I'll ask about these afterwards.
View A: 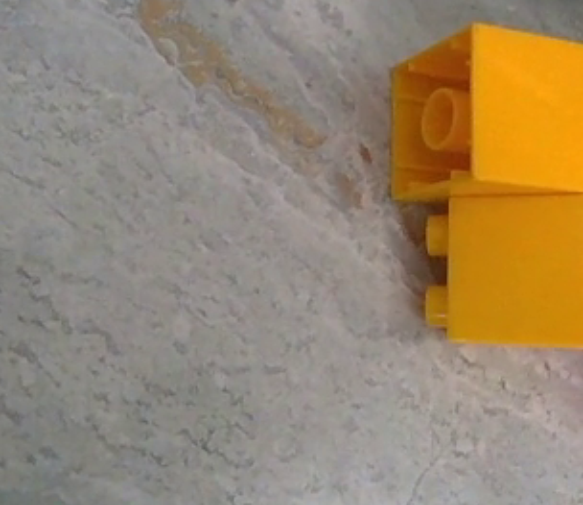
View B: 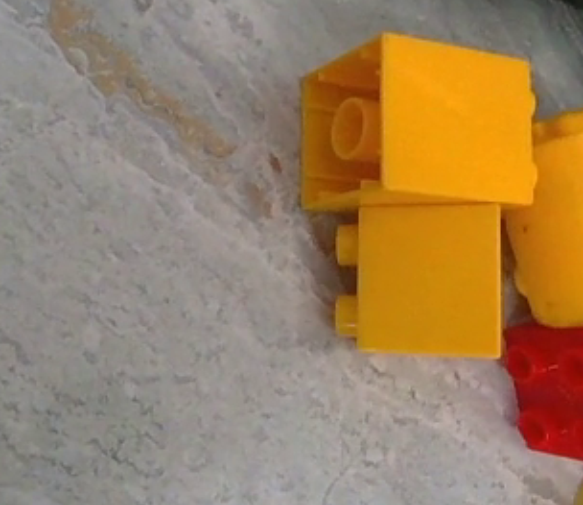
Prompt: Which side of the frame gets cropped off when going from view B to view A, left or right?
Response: right

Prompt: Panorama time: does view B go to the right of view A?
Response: yes

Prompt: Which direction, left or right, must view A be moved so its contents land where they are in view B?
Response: left

